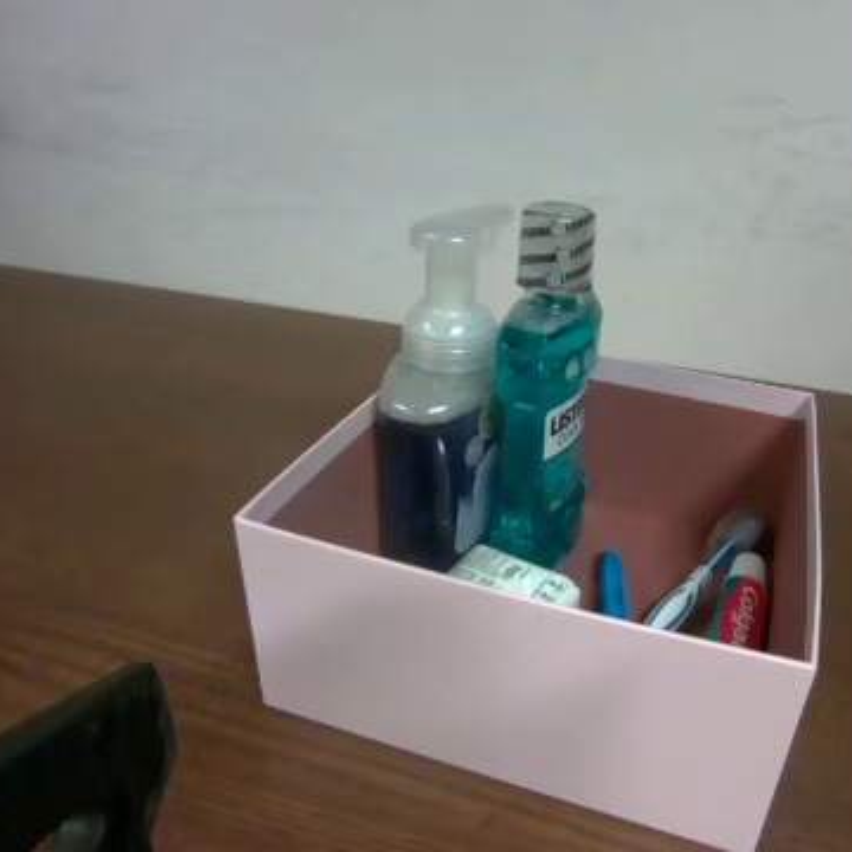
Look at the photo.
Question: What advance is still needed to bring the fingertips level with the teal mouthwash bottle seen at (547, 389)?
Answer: 23.1 cm in the pointing direction.

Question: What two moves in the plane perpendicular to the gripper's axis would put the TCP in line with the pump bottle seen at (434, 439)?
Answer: To line the gripper up with the pump bottle seen at (434, 439) in its own frame, it should move 4.6 cm left and 7.1 cm down.

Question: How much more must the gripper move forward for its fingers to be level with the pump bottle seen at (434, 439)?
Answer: Roughly 22.3 cm.

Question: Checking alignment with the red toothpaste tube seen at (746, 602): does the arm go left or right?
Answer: Right, I think.

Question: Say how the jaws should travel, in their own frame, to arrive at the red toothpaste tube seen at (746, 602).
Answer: Measured from the fingertips in the end effector's frame, the red toothpaste tube seen at (746, 602) lies 9.3 cm right, 14.7 cm down and 21.3 cm forward.

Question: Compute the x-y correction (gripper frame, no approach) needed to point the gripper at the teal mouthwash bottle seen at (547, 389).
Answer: The gripper should go 0.2 cm right and 5.1 cm down.

